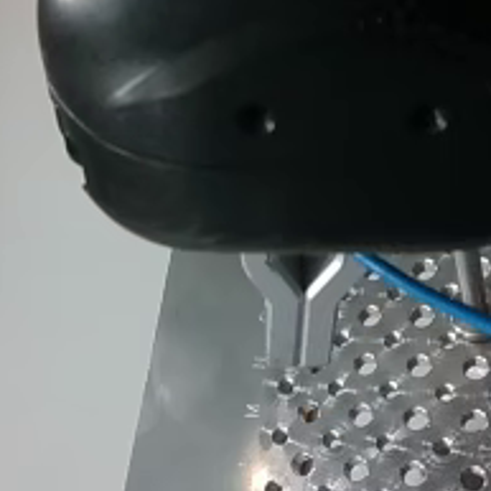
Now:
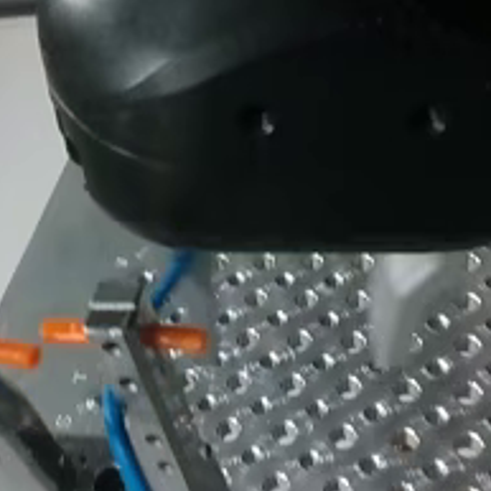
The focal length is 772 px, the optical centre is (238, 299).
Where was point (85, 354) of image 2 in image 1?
hidden
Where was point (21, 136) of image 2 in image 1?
out of view
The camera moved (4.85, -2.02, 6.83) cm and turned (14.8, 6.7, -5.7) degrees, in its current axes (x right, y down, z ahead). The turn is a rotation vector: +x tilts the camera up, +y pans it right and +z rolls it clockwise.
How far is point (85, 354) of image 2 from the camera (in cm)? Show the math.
Match in image 1: hidden, so can't triangulate
Depth by eye ≈ 30.9 cm
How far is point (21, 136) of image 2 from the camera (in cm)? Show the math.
Match in image 1: out of view, so can't triangulate
Depth by eye ≈ 160.2 cm
